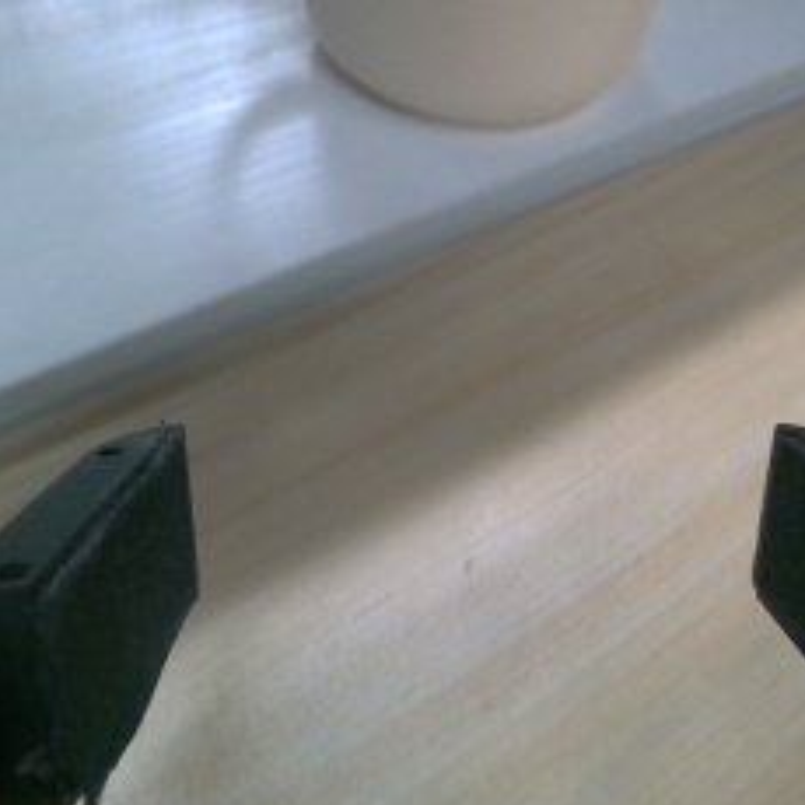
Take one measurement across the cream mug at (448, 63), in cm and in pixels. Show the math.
True span ~ 7.1 cm
Opposite edges: (337, 63), (631, 63)
Span in pixels = 631 - 337 = 294 px
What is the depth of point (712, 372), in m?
0.167
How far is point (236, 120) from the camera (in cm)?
17.6
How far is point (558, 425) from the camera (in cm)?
15.5
